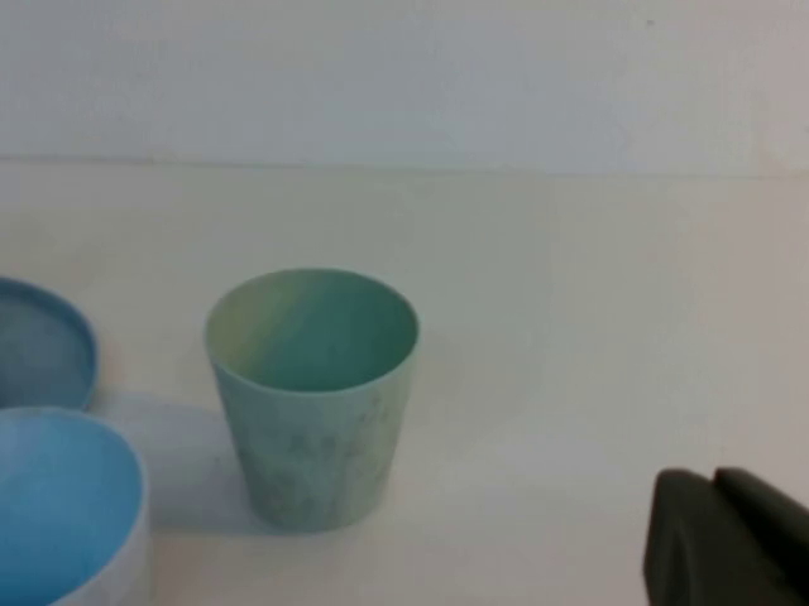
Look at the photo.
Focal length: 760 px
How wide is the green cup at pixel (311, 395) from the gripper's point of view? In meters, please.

0.069

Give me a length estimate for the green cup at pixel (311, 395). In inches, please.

4.2

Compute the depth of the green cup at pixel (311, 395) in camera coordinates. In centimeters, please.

25.7

